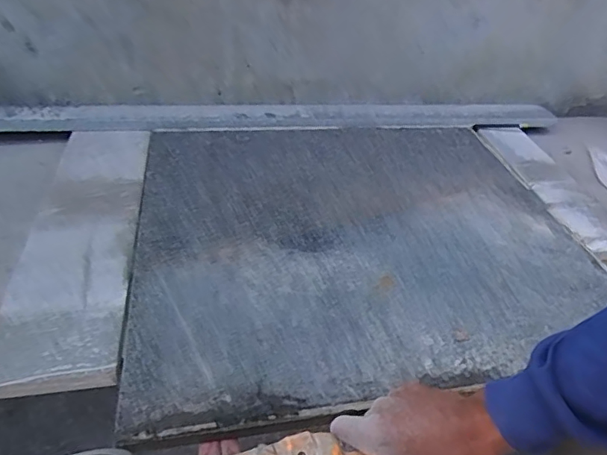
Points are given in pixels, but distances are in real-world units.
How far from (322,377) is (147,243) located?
0.963ft

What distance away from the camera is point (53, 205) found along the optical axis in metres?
0.73

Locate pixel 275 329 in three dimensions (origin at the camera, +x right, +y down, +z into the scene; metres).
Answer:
(-0.030, 0.109, 0.554)

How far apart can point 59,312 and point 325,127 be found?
0.57 m

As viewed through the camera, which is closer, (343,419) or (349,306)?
(343,419)

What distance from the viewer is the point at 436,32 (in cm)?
100.4

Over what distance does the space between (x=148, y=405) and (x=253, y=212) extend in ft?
1.05

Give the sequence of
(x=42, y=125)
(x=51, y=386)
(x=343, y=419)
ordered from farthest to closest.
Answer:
1. (x=42, y=125)
2. (x=51, y=386)
3. (x=343, y=419)

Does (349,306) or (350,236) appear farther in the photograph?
(350,236)

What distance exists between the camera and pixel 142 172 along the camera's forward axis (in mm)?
808

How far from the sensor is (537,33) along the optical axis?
1047mm

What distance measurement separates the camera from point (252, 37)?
3.103ft

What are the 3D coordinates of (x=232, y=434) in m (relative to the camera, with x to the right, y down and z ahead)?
(-0.063, 0.186, 0.466)

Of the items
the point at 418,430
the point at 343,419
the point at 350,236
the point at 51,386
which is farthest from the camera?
the point at 350,236

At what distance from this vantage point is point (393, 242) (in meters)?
0.69

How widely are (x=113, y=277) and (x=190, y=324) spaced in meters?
0.13

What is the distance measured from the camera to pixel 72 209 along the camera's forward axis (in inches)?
28.75

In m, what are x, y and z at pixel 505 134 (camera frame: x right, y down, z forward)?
(0.405, -0.186, 1.009)

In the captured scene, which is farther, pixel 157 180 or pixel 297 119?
pixel 297 119

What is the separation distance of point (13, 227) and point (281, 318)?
40.5cm

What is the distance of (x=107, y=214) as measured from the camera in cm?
72.7

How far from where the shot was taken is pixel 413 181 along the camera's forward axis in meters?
0.83

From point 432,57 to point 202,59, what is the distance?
453 millimetres
